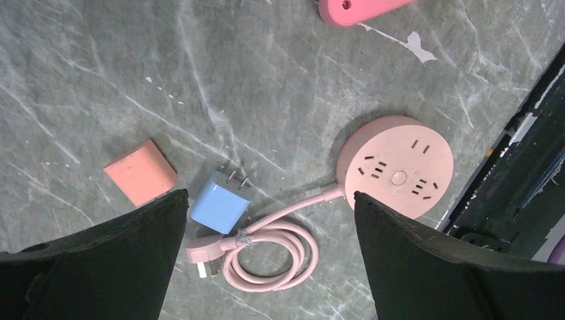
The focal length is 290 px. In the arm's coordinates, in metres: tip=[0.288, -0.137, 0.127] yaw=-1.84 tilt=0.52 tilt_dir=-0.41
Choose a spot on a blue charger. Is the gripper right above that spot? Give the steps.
Blue charger: pixel (222, 201)
Where the gripper would land: (265, 132)
Gap right in the picture ~ -0.039 m
Gap up in the picture ~ -0.054 m
Picture right, in the arm's axes = (cos(yaw), sin(yaw)) = (cos(-1.84), sin(-1.84)) = (-0.266, -0.964)
Picture up, in the arm's axes = (-sin(yaw), cos(yaw)) = (0.964, -0.266)
Move = gap right * picture right + gap up * picture up = -0.039 * (-0.266, -0.964) + (-0.054) * (0.964, -0.266) = (-0.042, 0.052) m
New position = tip + move = (0.288, -0.137) + (-0.042, 0.052) = (0.246, -0.085) m
Length of the move = sqrt((-0.042)**2 + 0.052**2) = 0.067 m
Lined up (within 0.02 m)? 0.067 >= 0.02, so no
